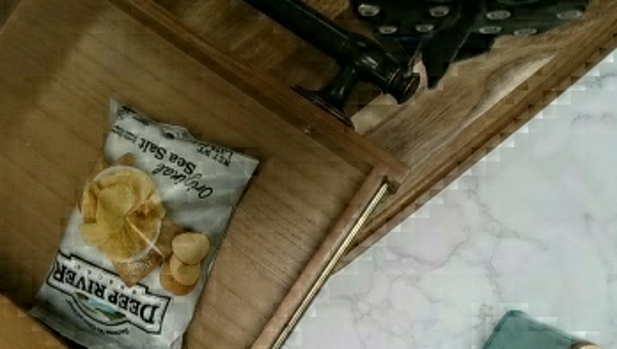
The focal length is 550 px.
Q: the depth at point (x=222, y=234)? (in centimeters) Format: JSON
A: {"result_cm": 41.9}
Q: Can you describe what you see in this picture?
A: A bag of Deep River sea salt chips lies upside down inside a wooden drawer with a dark handle, with a white marbled surface off to the right.
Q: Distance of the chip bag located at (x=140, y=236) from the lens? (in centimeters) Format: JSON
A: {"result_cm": 38.7}
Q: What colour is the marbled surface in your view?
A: White with grey veins
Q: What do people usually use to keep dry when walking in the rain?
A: An umbrella or raincoat
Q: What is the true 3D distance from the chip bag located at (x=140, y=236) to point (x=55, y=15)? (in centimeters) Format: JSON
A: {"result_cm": 21.1}
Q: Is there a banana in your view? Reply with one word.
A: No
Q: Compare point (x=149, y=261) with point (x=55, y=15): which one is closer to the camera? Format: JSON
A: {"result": "point (x=149, y=261)"}
